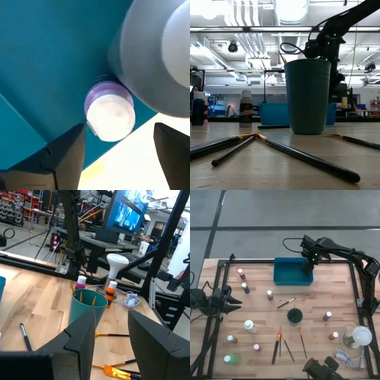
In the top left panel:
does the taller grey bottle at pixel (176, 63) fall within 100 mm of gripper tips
yes

